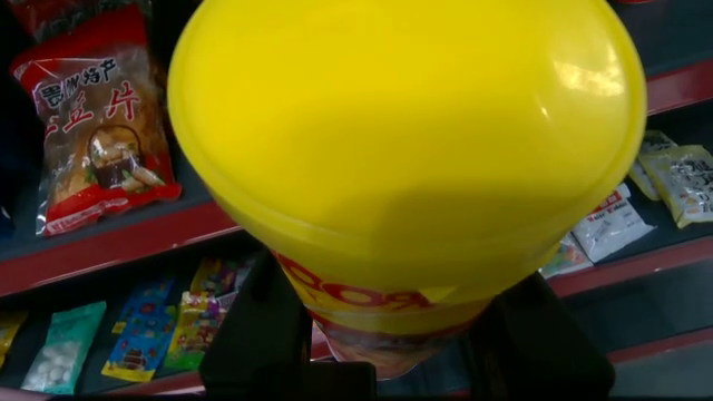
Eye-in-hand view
Question: Check whether the distance from the camera to pixel <153, 176> is below 900 millimetres.
Answer: yes

Question: Please determine whether pixel <78, 129> is closer to the camera than pixel <638, 352>.
Answer: yes

Question: How far away from the viewer does pixel <91, 318> sit (mm)? Leave out the unit.
Answer: 812

Question: Judging from the image, how far is pixel <78, 129> from pixel <687, 187> (mm)? Leave out the unit.
Answer: 999

